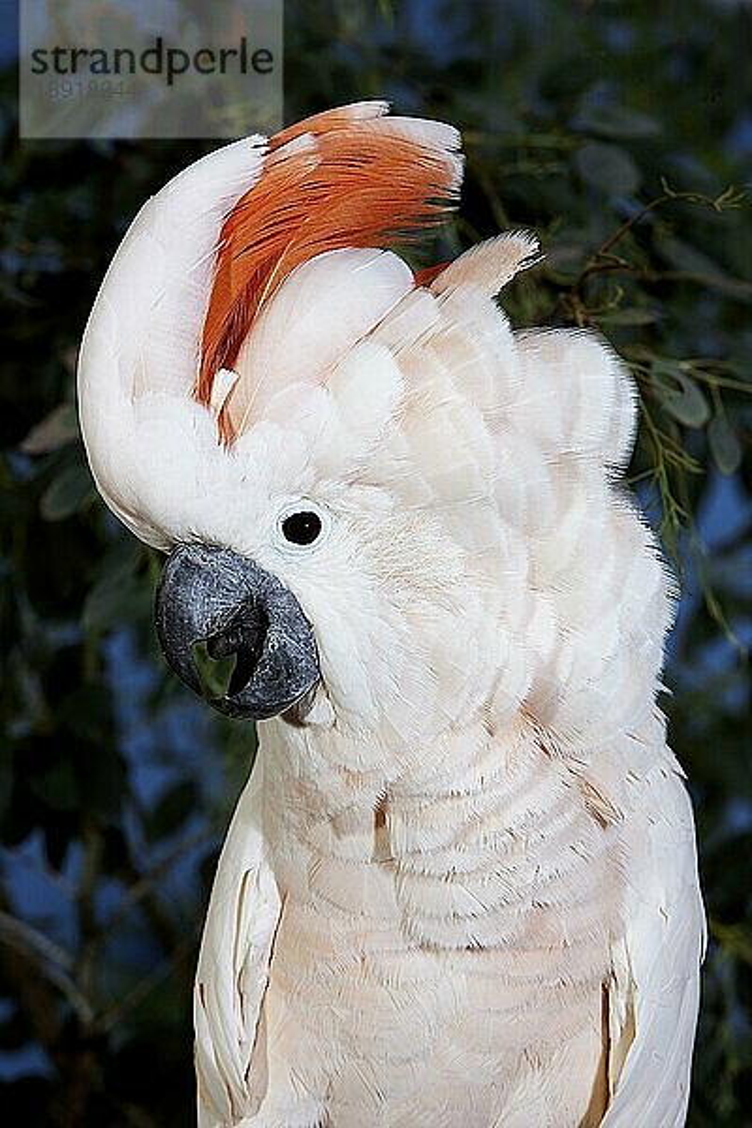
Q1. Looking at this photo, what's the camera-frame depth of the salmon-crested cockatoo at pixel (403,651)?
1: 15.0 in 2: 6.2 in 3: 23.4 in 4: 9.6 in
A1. 3

